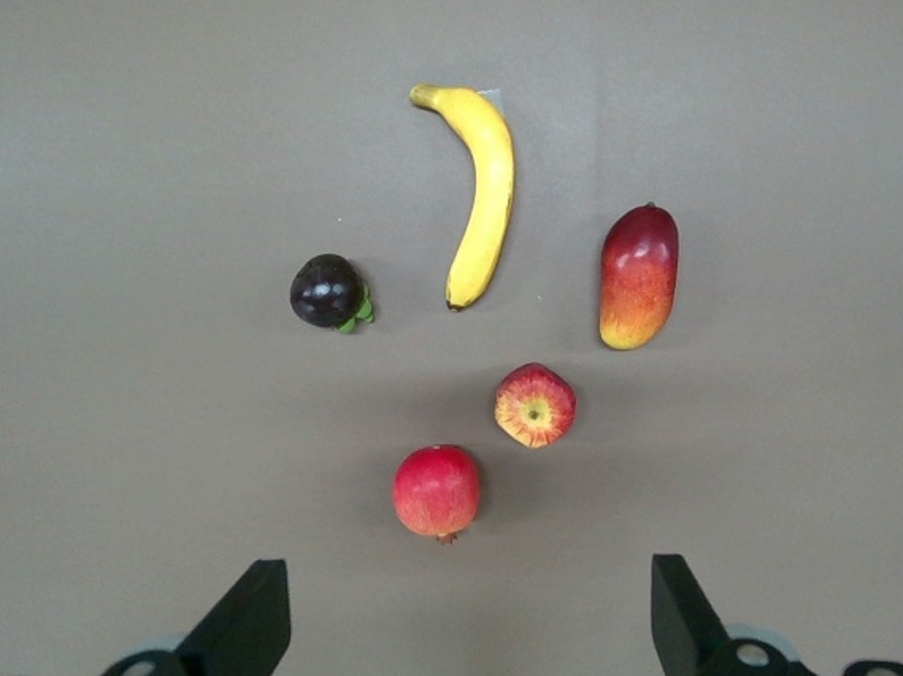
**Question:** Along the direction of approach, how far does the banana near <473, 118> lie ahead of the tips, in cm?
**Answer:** It's 35.2 centimeters.

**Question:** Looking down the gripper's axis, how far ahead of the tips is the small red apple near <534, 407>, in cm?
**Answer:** 34.3 centimeters forward.

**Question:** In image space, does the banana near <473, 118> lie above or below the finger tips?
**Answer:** In the image, the banana near <473, 118> is above the finger tips.

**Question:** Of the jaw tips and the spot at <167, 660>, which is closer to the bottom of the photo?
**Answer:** The spot at <167, 660> is closer to the bottom edge than the jaw tips.

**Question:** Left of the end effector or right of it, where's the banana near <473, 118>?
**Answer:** Left.

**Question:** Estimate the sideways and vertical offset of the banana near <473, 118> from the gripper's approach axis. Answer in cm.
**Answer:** The gripper should go 2.2 centimeters to the left and 21.0 centimeters up.

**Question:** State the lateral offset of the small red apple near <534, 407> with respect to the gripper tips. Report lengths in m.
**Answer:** Probably 0.027 meters to the right.

